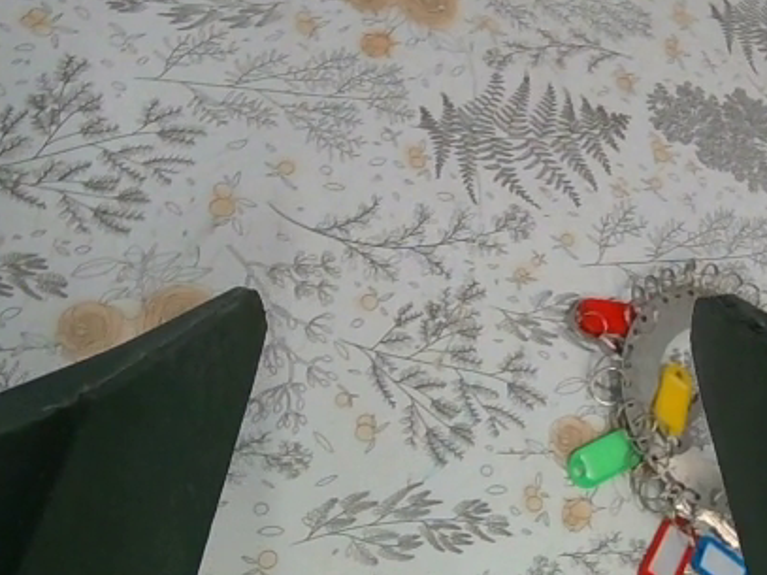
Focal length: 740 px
**Tell me whether the jaws would still fall short of the green plastic-tagged key at [607, 455] once pushed 4 cm along their axis. Return a boolean.**
True

**Tell me whether the jaws would still fall short of the small red-tagged key at [669, 553] once pushed 2 cm along their axis. Return a boolean.**
True

**Please report the left/right offset of the green plastic-tagged key at [607, 455] from the gripper.**
Right by 6.9 cm

**Horizontally speaking, is the small red-tagged key at [669, 553] right of the tool tip? Return a boolean.**
True

